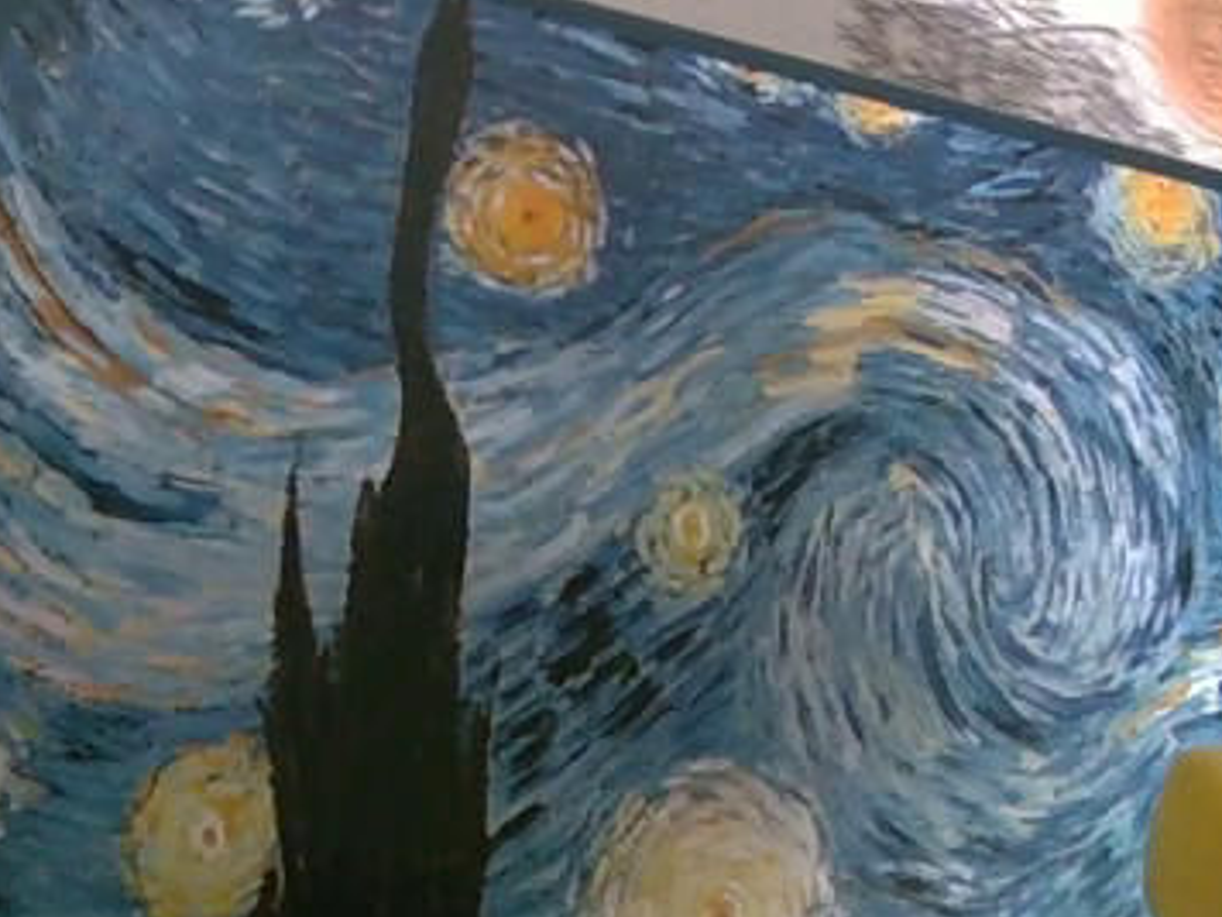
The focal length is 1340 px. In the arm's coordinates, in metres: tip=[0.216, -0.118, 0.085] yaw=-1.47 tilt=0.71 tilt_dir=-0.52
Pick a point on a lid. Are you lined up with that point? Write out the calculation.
Lid: at (725, 534)
Going straight down, the gripper lands at: (487, 817)
Gap right in the image ≈ 0.019 m
Gap up in the image ≈ 0.019 m
Image right, in the arm's axes = (cos(yaw), sin(yaw)) = (cos(-1.47), sin(-1.47)) = (0.101, -0.995)
Image up, in the arm's axes = (-sin(yaw), cos(yaw)) = (0.995, 0.101)
Move = gap right × image right + gap up × image up = 0.019 × (0.101, -0.995) + 0.019 × (0.995, 0.101) = (0.021, -0.017) m
New position = tip + move = (0.216, -0.118) + (0.021, -0.017) = (0.237, -0.135) m
Length of the move = √(0.021² + (-0.017)²) = 0.027 m
Lined up (within 0.02 m)? 0.027 ≥ 0.02, so no
